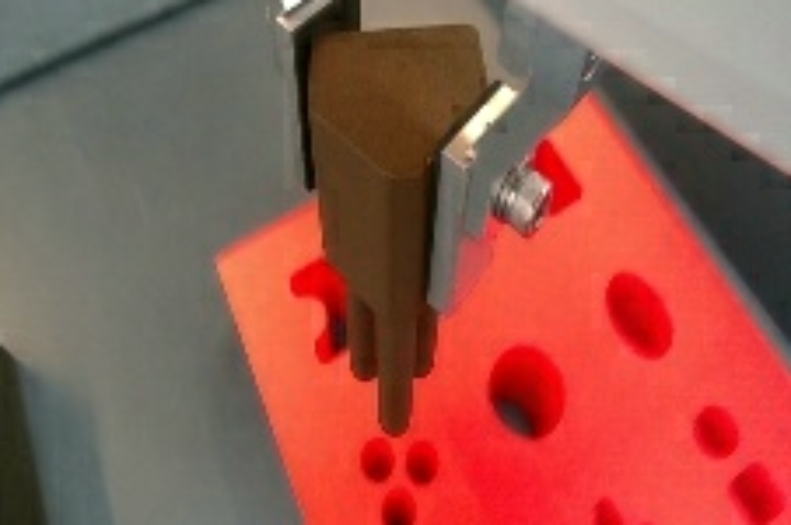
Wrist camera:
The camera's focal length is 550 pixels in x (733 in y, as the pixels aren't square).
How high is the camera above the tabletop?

It's 29.0 cm up.

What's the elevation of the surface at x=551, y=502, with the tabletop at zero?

Its height is 4.9 cm.

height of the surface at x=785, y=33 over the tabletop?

Its height is 25.0 cm.

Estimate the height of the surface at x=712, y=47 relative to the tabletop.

It's 24.6 cm up.

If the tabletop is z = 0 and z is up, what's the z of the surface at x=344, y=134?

Its height is 20.3 cm.

